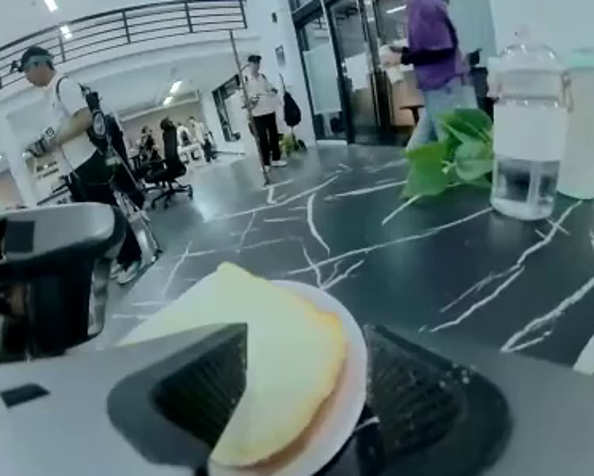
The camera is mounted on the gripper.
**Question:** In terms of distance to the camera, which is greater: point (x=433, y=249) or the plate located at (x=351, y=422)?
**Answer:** Point (x=433, y=249)

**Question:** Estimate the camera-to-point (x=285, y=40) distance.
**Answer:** 3.46 m

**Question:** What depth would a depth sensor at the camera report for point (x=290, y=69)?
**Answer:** 3.72 m

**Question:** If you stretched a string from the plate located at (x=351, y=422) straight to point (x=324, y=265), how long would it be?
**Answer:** 0.15 m

